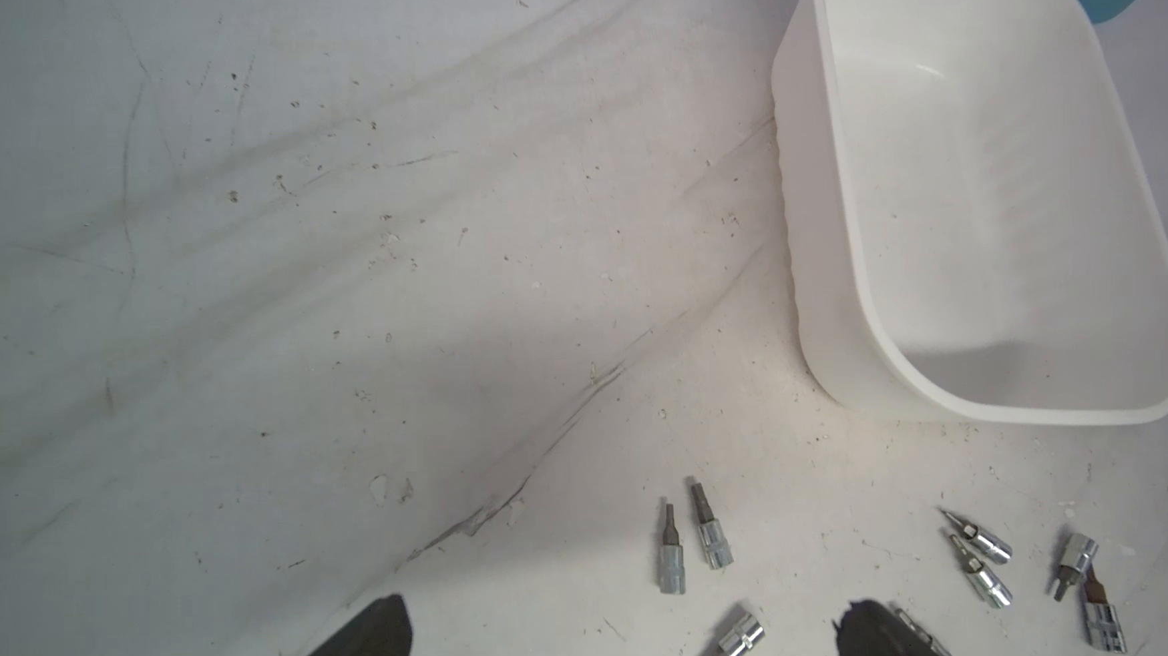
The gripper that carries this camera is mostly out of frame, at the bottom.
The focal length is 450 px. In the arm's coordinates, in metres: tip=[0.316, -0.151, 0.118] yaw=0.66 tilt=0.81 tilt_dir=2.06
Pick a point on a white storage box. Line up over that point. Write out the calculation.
White storage box: pixel (990, 291)
Spot straight below the gripper: (590, 578)
Error right in the picture ≈ 0.230 m
Error up in the picture ≈ 0.139 m
Picture right, in the arm's axes = (cos(yaw), sin(yaw)) = (cos(0.66), sin(0.66)) = (0.790, 0.613)
Picture up, in the arm's axes = (-sin(yaw), cos(yaw)) = (-0.613, 0.790)
Move = error right × picture right + error up × picture up = 0.230 × (0.790, 0.613) + 0.139 × (-0.613, 0.790) = (0.096, 0.251) m
New position = tip + move = (0.316, -0.151) + (0.096, 0.251) = (0.412, 0.100) m
Length of the move = √(0.096² + 0.251²) = 0.269 m
Lined up before the move (within 0.02 m)? 0.269 ≥ 0.02, so no
